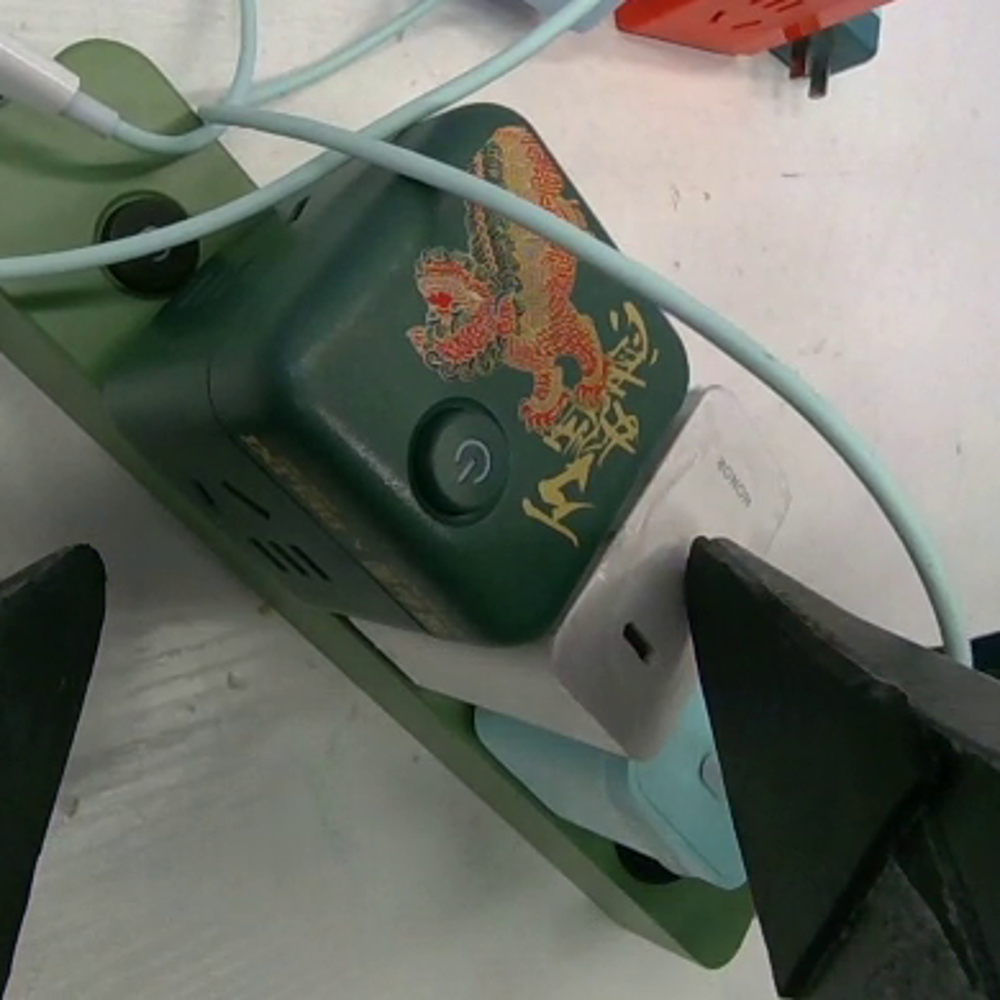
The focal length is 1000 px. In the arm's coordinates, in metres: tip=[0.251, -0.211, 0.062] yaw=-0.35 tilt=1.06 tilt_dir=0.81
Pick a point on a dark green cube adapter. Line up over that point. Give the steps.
Dark green cube adapter: at (408, 411)
Going straight down, the gripper lands at: (394, 558)
Error right in the picture ≈ -0.017 m
Error up in the picture ≈ 0.020 m
Picture right, in the arm's axes = (cos(yaw), sin(yaw)) = (cos(-0.35), sin(-0.35)) = (0.939, -0.343)
Picture up, in the arm's axes = (-sin(yaw), cos(yaw)) = (0.343, 0.939)
Move = error right × picture right + error up × picture up = -0.017 × (0.939, -0.343) + 0.020 × (0.343, 0.939) = (-0.009, 0.025) m
New position = tip + move = (0.251, -0.211) + (-0.009, 0.025) = (0.242, -0.186) m
Length of the move = √((-0.009)² + 0.025²) = 0.027 m
Lined up before moving (within 0.02 m)? 0.027 ≥ 0.02, so no
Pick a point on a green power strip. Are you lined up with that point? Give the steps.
Green power strip: at (26, 180)
Going straight down, the gripper lands at: (394, 558)
Error right in the picture ≈ -0.047 m
Error up in the picture ≈ 0.056 m
Picture right, in the arm's axes = (cos(yaw), sin(yaw)) = (cos(-0.35), sin(-0.35)) = (0.939, -0.343)
Picture up, in the arm's axes = (-sin(yaw), cos(yaw)) = (0.343, 0.939)
Move = error right × picture right + error up × picture up = -0.047 × (0.939, -0.343) + 0.056 × (0.343, 0.939) = (-0.025, 0.069) m
New position = tip + move = (0.251, -0.211) + (-0.025, 0.069) = (0.226, -0.142) m
Length of the move = √((-0.025)² + 0.069²) = 0.073 m
Lined up (within 0.02 m)? 0.073 ≥ 0.02, so no
